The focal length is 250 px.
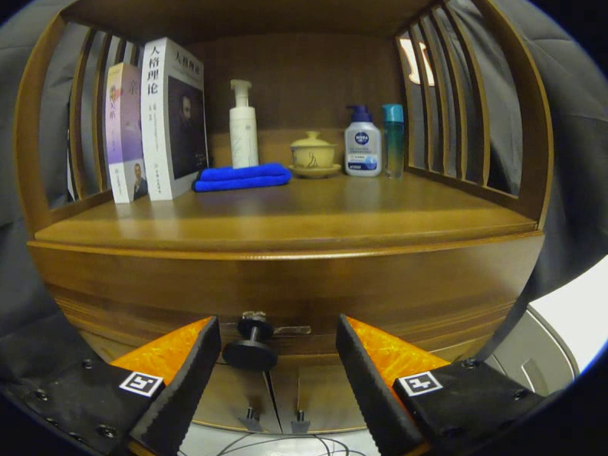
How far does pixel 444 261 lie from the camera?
156mm

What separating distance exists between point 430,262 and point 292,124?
400 millimetres

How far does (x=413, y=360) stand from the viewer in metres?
0.089

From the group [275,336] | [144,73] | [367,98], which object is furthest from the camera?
[367,98]

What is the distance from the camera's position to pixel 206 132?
438 millimetres

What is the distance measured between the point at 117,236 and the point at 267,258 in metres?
0.132

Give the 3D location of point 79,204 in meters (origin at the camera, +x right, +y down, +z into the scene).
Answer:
(-0.301, -0.035, 0.236)

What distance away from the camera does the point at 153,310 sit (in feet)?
0.542

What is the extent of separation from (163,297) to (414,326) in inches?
7.85

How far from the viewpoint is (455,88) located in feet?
0.808

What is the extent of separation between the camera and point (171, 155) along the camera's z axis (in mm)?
276

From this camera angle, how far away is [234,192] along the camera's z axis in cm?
30.3

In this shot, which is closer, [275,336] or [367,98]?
[275,336]

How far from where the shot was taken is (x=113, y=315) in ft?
0.556

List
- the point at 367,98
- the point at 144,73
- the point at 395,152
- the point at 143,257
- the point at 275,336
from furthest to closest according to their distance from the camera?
the point at 367,98, the point at 395,152, the point at 144,73, the point at 275,336, the point at 143,257

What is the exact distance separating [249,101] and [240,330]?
0.456m

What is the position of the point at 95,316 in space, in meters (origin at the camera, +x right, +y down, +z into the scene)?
(-0.206, 0.105, 0.171)

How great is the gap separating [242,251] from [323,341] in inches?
4.04

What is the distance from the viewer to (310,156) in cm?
36.0

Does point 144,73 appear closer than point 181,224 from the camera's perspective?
No

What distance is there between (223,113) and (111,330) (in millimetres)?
457

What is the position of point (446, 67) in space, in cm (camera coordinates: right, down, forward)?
(22.7, -27.6, 25.6)

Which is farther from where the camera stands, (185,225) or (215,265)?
(185,225)
